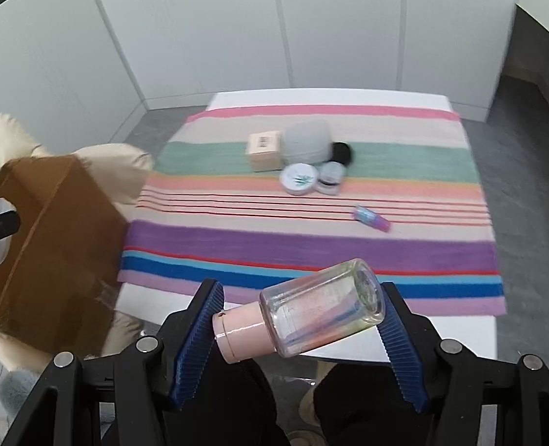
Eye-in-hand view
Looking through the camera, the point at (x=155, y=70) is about 1361 millimetres away.
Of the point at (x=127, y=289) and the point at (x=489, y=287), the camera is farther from the point at (x=127, y=289).
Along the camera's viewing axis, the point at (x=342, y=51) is 1097 millimetres out.
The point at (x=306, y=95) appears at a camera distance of 621 millimetres.
